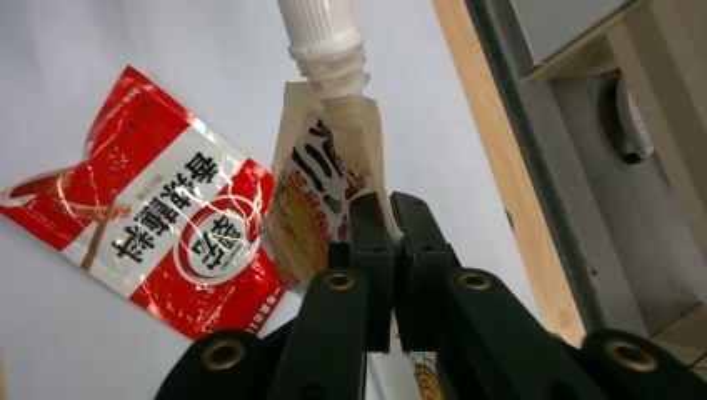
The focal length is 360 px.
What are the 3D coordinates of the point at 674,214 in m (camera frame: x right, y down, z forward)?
(1.489, 0.062, 1.655)

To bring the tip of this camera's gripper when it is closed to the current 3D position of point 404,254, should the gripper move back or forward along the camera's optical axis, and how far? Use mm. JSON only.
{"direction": "back", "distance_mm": 28}

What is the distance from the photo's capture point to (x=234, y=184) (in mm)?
336

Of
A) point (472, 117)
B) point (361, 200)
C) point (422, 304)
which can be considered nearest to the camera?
point (422, 304)

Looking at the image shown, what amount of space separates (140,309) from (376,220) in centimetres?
27.0

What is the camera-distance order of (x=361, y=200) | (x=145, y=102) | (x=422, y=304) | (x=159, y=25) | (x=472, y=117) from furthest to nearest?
(x=472, y=117)
(x=159, y=25)
(x=145, y=102)
(x=361, y=200)
(x=422, y=304)

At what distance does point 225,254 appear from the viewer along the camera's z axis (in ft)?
1.040

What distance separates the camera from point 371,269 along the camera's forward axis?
79 mm

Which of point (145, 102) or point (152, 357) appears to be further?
point (145, 102)

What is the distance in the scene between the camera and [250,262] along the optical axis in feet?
1.060

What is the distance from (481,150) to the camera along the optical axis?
465 millimetres

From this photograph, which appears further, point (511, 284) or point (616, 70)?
point (616, 70)

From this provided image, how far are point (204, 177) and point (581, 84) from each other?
182.4 centimetres

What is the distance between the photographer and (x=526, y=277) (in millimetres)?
444

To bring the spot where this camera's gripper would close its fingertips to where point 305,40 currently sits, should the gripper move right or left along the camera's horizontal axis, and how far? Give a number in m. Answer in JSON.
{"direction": "left", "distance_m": 0.020}

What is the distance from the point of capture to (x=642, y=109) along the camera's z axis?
1170mm

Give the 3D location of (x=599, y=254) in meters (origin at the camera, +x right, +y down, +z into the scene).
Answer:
(0.966, 0.209, 1.400)

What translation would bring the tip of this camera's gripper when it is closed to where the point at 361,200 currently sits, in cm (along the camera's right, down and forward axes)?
(-0.6, -0.8, -0.9)

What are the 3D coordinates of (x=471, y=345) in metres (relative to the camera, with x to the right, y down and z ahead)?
(0.020, 0.024, 0.059)

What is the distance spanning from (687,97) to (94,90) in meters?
1.448

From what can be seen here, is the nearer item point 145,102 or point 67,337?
point 67,337

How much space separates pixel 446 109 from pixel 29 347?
46.2 centimetres

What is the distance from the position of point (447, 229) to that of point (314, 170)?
12.54 inches

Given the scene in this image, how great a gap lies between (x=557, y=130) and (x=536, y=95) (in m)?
0.170

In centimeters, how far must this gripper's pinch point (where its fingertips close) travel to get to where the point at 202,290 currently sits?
24.2

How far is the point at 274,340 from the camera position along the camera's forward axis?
63 millimetres

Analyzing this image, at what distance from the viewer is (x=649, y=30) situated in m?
1.110
